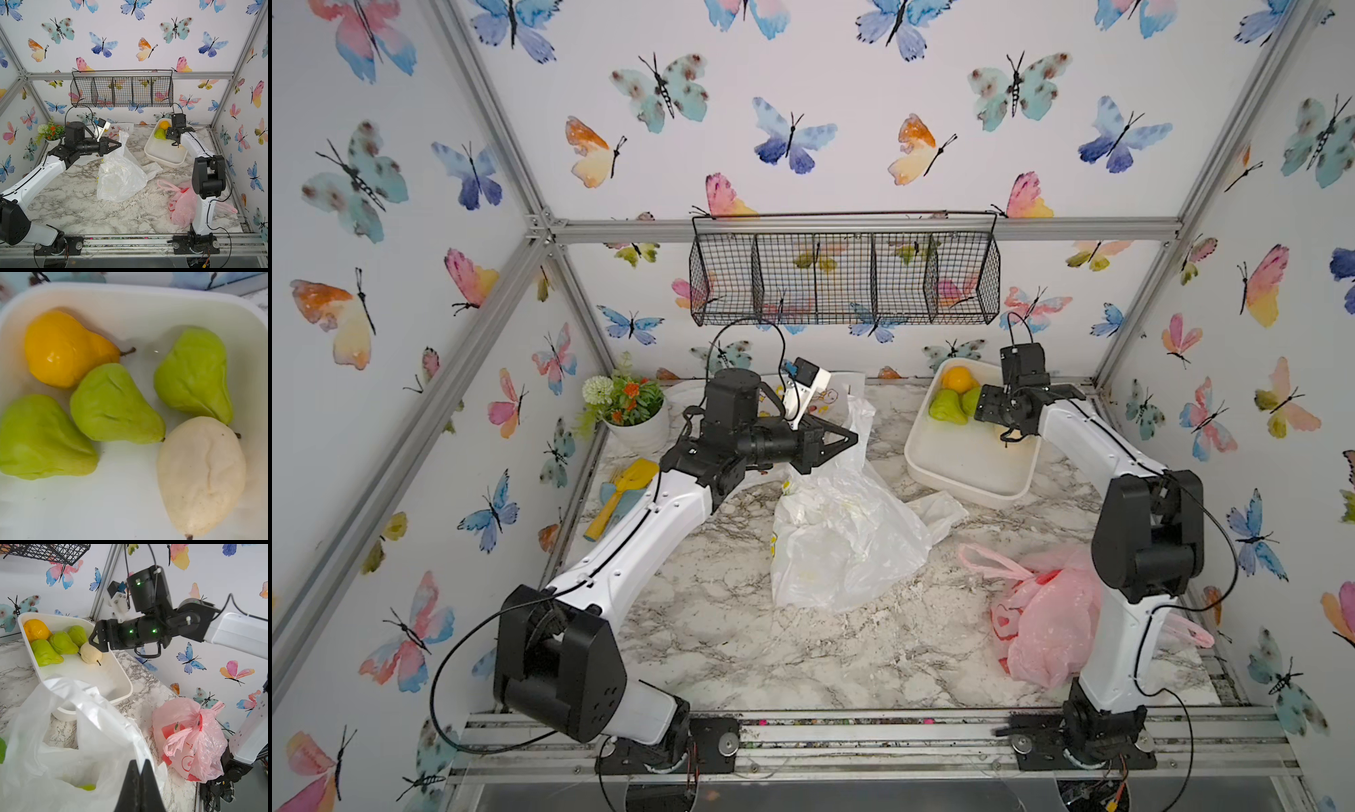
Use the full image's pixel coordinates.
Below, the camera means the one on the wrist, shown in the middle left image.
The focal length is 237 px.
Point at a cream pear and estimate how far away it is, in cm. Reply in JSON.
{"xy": [202, 473], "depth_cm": 17.1}
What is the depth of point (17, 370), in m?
0.217
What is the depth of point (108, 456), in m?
0.240
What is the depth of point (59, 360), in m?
0.201
